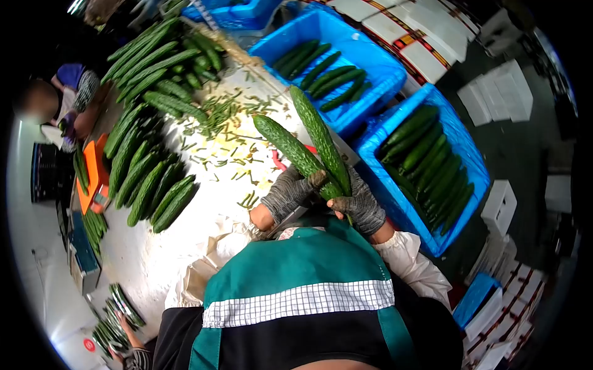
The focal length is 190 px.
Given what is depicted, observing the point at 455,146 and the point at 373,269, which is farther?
the point at 455,146

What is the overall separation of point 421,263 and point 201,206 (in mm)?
550

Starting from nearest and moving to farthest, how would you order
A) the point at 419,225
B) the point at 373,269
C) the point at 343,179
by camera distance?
the point at 373,269
the point at 343,179
the point at 419,225

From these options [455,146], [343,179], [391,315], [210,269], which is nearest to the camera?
[391,315]

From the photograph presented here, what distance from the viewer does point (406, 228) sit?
1.655ft

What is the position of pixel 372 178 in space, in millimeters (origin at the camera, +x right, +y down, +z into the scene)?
(210, -19, 500)

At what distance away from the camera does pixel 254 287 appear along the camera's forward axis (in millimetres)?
189

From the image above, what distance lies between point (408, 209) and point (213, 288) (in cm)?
49.7

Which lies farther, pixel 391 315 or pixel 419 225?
pixel 419 225

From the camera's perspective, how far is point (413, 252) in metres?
0.288

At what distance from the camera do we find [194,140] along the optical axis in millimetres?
486

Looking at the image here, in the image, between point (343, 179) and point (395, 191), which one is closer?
point (343, 179)

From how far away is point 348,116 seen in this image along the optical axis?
0.510 meters

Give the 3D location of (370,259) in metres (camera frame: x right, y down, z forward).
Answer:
(0.096, 0.097, 0.222)

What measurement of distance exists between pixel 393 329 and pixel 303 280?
0.118 m

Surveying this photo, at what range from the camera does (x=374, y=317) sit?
6.17 inches

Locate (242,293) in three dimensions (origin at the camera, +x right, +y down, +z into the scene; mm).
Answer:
(-60, 120, 180)

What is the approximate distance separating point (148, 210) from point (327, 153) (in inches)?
20.99

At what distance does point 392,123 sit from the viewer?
18.19 inches

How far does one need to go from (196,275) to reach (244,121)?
380 mm

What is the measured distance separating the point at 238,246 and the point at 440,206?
24.25 inches

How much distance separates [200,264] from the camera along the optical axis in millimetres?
262

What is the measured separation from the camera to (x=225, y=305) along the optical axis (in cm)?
16.4
